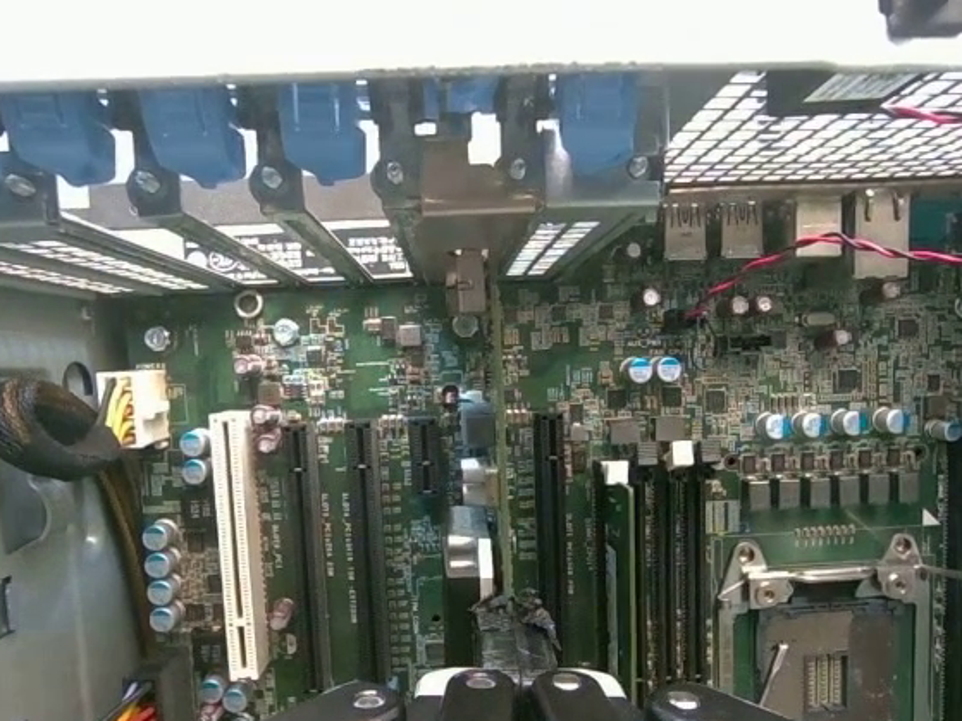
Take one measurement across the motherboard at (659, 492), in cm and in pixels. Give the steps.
Actual span ≈ 27.4 cm
Endpoints: (145, 469), (944, 505)
Apparent span = sqrt((944 - 145)^2 + (505 - 469)^2) = 800 px
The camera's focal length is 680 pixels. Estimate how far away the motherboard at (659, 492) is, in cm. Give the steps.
Depth = focal length * actual span / apparent span = 680 * 27.4 / 800 = 23.3 cm
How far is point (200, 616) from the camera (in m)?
0.226
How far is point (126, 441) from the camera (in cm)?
19.5
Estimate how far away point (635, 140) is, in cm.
11.2
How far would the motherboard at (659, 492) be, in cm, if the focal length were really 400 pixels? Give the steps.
Depth = focal length * actual span / apparent span = 400 * 27.4 / 800 = 13.7 cm
